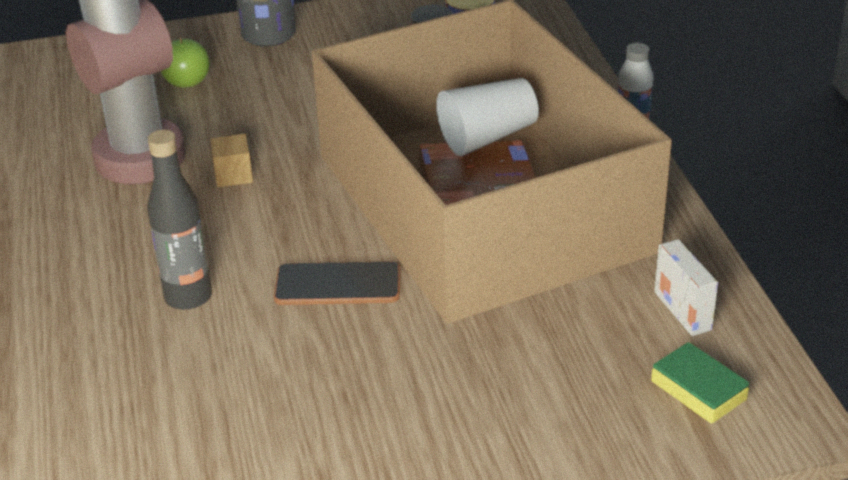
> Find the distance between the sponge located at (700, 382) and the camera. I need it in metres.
1.54
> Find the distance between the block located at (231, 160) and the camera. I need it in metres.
1.88
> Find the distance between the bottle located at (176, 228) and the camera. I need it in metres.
1.63
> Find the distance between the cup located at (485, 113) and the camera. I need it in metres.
1.83
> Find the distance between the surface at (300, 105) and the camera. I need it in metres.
2.06
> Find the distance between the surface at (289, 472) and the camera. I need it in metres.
1.48
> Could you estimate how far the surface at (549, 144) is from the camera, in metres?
1.96
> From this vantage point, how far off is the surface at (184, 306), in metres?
1.70
